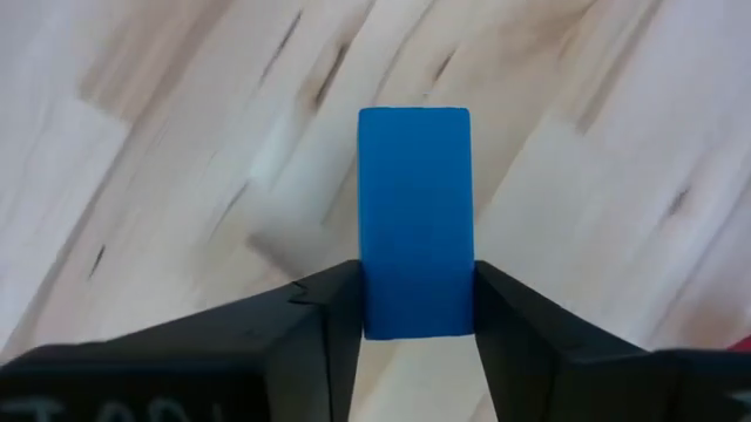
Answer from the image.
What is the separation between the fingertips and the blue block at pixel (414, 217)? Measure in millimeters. 20
